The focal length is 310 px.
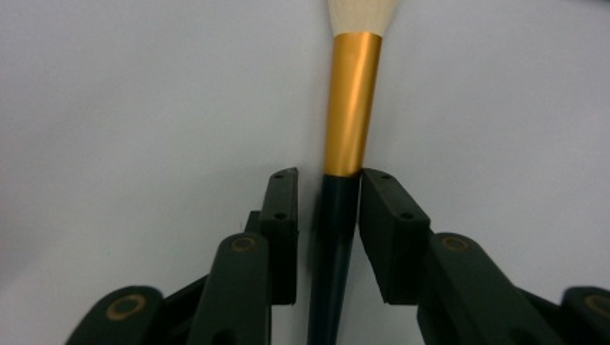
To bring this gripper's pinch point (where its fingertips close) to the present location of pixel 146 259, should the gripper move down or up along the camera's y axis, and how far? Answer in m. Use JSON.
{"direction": "down", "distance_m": 0.023}

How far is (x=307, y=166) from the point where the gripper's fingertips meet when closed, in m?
0.013

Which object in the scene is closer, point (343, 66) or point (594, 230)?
point (343, 66)

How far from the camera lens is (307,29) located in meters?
0.110

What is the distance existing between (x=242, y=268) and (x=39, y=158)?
0.293ft

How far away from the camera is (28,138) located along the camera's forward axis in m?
0.102

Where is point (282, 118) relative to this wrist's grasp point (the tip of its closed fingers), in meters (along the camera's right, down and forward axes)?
(-0.018, -0.027, -0.002)

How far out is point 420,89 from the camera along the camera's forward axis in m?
0.117

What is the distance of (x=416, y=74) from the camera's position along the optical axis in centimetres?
11.6

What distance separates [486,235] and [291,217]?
94 mm

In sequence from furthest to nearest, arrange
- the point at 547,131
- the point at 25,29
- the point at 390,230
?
the point at 547,131
the point at 25,29
the point at 390,230

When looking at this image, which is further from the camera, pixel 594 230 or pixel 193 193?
pixel 594 230

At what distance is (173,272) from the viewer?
0.110 metres

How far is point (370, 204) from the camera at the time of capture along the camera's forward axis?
87 mm

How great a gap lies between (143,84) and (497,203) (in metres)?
0.139

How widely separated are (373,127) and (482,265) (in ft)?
0.217

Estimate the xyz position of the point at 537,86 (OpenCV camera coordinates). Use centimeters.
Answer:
(9.2, -3.4, 12.3)

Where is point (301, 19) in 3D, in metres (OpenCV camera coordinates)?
(-0.001, -0.054, 0.110)

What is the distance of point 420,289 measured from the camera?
7.1 centimetres

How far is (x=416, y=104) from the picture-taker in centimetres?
11.7

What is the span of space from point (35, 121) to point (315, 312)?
0.360 feet

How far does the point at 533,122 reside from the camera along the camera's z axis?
12.4 centimetres

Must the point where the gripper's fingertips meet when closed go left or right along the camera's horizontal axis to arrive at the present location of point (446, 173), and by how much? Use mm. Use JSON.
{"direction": "right", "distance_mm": 45}

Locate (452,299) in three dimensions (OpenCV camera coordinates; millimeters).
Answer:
(26, 23, 55)

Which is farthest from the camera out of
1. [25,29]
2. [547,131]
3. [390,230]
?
[547,131]
